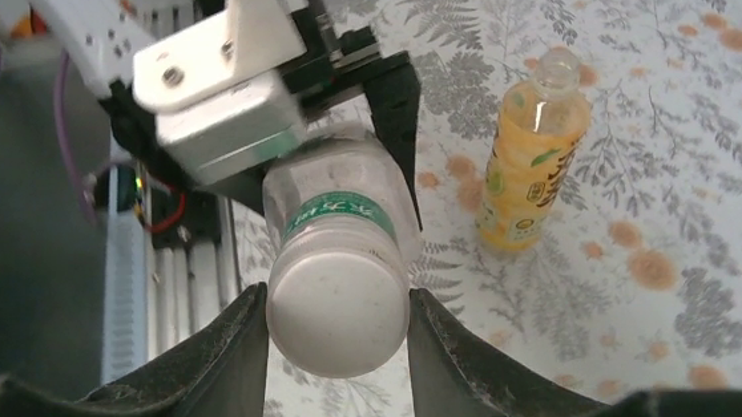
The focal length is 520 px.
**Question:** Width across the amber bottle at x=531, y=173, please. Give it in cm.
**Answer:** 5.9 cm

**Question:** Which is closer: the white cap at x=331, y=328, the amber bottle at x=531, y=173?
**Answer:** The white cap

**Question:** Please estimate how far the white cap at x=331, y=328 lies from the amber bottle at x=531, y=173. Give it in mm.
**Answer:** 296 mm

